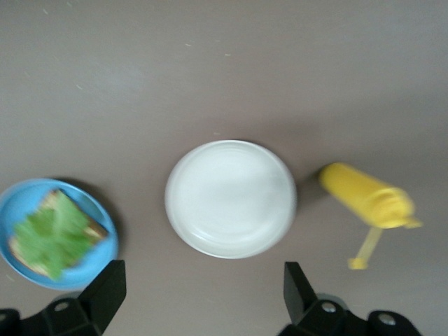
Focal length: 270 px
[request] sideways + vertical offset from gripper axis to the yellow squeeze bottle
A) 18.5 cm left, 0.5 cm up
B) 18.5 cm right, 0.5 cm up
[reply] B
[request] Sideways adjustment for the plate at (231,195)?
A) 2.2 cm left
B) 2.2 cm right
[reply] B
[request] What forward advance puts the fingertips level with the plate at (231,195)?
A) 7.0 cm
B) 17.5 cm
C) 11.1 cm
D) 27.5 cm
[reply] D
[request] How far does the bread slice at (95,232) sit to either side of the jaws?
A) 19.9 cm right
B) 19.9 cm left
[reply] B
